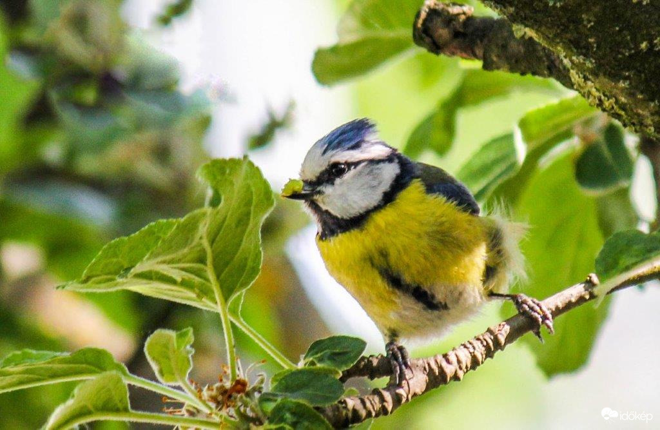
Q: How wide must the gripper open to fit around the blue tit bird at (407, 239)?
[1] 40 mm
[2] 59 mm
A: [1] 40 mm
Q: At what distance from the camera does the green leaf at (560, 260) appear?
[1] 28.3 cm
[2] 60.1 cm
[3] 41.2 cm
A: [1] 28.3 cm
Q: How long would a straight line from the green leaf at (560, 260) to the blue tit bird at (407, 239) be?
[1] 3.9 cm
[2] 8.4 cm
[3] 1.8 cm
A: [1] 3.9 cm
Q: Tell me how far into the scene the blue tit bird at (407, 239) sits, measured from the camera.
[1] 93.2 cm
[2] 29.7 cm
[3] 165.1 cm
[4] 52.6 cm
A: [2] 29.7 cm
